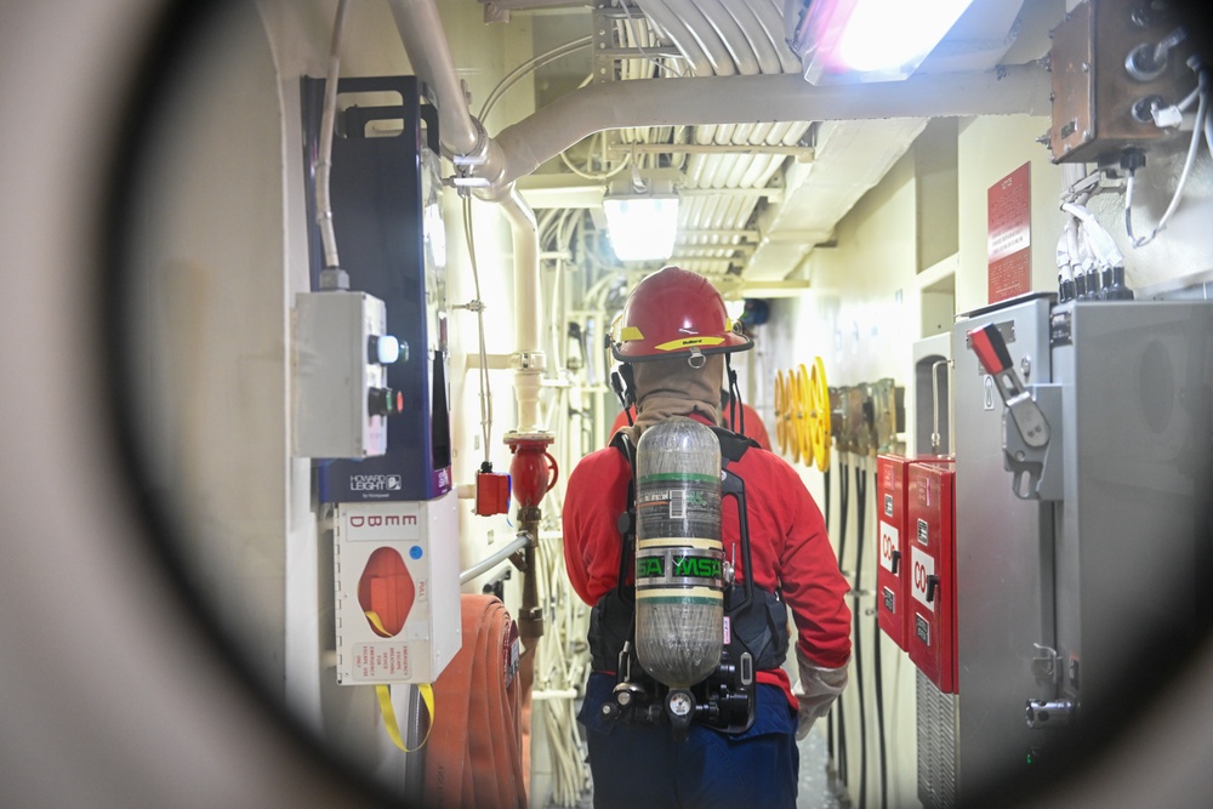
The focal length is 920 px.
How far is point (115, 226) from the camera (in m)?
1.331
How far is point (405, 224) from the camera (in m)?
1.502
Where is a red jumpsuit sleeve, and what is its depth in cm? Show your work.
Pixel: (810, 571)
Edges: (781, 460), (835, 666)
Size in pixels = sqrt((835 - 781)^2 + (666 - 460)^2) = 213 px
Physical size ≈ 42.8 cm
Distance = focal length * physical size / size in pixels = 920 * 42.8 / 213 = 184.9 cm
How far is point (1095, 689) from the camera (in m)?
1.390
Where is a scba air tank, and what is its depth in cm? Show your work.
Pixel: (679, 552)
Edges: (679, 416), (679, 685)
Size in pixels = 685 - 416 = 269 px
Physical size ≈ 45.3 cm
Distance = focal length * physical size / size in pixels = 920 * 45.3 / 269 = 154.9 cm
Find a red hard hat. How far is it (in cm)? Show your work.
Pixel: (676, 319)
Edges: (620, 320), (739, 325)
Size in pixels = sqrt((739 - 620)^2 + (325 - 320)^2) = 119 px
Physical size ≈ 24.3 cm
Distance = focal length * physical size / size in pixels = 920 * 24.3 / 119 = 187.9 cm
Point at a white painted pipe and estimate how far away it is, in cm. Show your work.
Pixel: (763, 103)
Edges: (496, 137), (1049, 84)
Size in pixels = sqrt((1049 - 496)^2 + (137 - 84)^2) = 556 px
Physical size ≈ 114.8 cm
Distance = focal length * physical size / size in pixels = 920 * 114.8 / 556 = 190.0 cm
